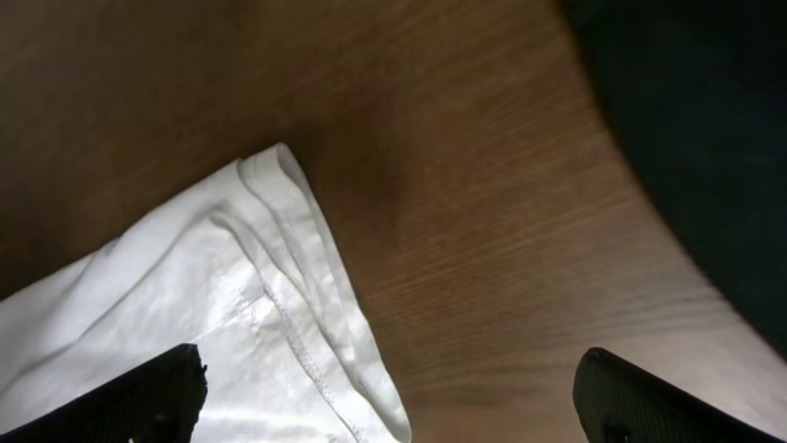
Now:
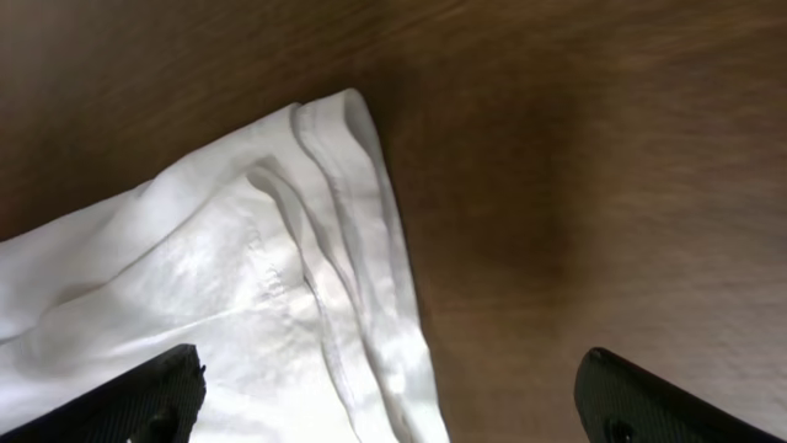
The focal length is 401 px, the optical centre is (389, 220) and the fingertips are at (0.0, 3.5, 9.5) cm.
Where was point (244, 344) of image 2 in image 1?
[220, 358]
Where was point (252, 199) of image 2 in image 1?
[213, 237]
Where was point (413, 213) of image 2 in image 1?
[339, 224]
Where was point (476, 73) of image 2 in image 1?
[364, 122]
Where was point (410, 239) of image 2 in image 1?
[339, 243]
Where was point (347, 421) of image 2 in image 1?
[316, 390]
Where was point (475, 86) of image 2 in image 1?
[365, 132]
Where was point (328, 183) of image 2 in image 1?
[272, 214]
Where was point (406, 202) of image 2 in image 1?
[332, 217]
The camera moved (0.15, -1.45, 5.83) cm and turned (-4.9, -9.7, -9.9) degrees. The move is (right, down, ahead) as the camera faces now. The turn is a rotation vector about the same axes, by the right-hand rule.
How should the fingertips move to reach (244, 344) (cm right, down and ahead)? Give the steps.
Same point in image 1: (220, 358)
Lens distortion: small
Corrected for the turn = (220, 358) rotated by (4.9, 9.7, 9.9) degrees = (281, 291)
Disparity in y = 291 - 344 = -53 px
Pixels from centre = 291 - 220 = 71 px
Depth = (focal length × move down - pixels from centre × move ahead) / disparity = (401 × (-1.45) - 71 × 5.83) / (-53) = (-581.45 - 413.93) / (-53) = -995.38 / (-53) = 18.8 cm
Right of the camera = (x - centre x) × depth / focal length = (244 - 389) × 18.8 / 401 = -6.8 cm
Down from the camera = (y - centre y) × depth / focal length = (344 - 220) × 18.8 / 401 = 5.8 cm
From the fingertips = (right, down, depth) - fingertips = (-6.8, 5.8, 18.8) - (0.0, 3.5, 9.5) = (-6.8, 2.3, 9.3) cm
Between the fingers? no
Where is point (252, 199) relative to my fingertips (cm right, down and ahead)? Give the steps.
Same point in image 1: (213, 237)
Lens distortion: small
Corrected for the turn = (213, 237) rotated by (4.9, 9.7, 9.9) degrees = (291, 180)
Disparity in x = 291 - 252 = 39 px
Pixels from centre = 291 - 389 = -98 px
Depth = (focal length × move right - pixels from centre × move ahead) / disparity = (401 × 0.15 - (-98) × 5.83) / 39 = (60.15 - (-571.34)) / 39 = 631.49 / 39 = 16.2 cm
Right of the camera = (x - centre x) × depth / focal length = (252 - 389) × 16.2 / 401 = -5.5 cm
Down from the camera = (y - centre y) × depth / focal length = (199 - 220) × 16.2 / 401 = -0.8 cm
From the fingertips = (right, down, depth) - fingertips = (-5.5, -0.8, 16.2) - (0.0, 3.5, 9.5) = (-5.5, -4.3, 6.7) cm
Between the fingers? no
